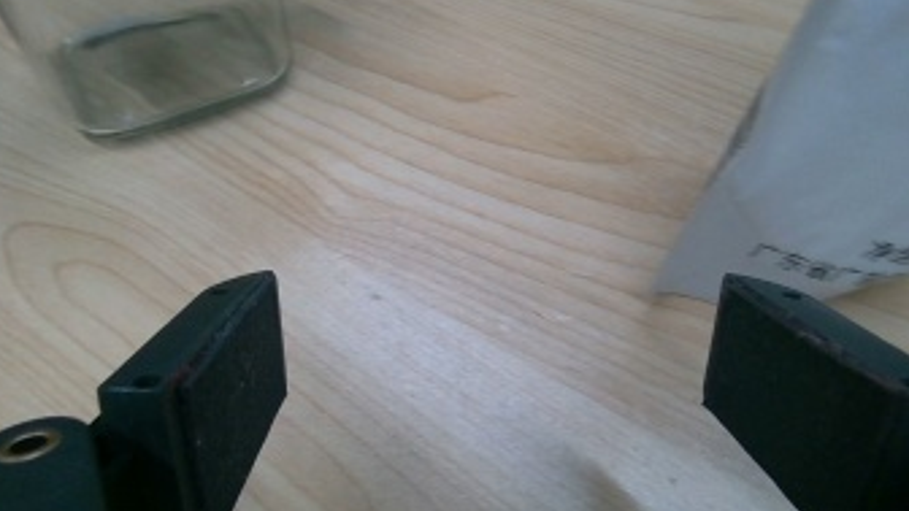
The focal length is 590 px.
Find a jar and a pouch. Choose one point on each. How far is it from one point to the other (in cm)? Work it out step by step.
Jar: at (163, 44), depth ≈ 16.0 cm
Pouch: at (875, 125), depth ≈ 10.3 cm
Offset across the image ≈ 15.7 cm
Depth offset = 16.0 − 10.3 = 5.7 cm
Straight-line distance = √(offset across the image² + depth offset²) = √(15.7² + 5.7²) = 16.7 cm
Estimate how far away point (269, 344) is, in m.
0.093
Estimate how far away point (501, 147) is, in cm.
18.0
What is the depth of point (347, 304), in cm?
14.4
